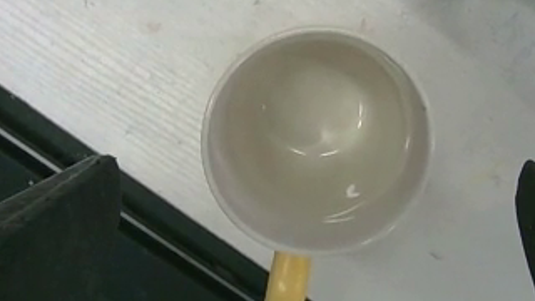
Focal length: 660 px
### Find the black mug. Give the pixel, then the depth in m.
This photo doesn't show any black mug.

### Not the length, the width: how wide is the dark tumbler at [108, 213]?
I can't tell, because I don't see any dark tumbler.

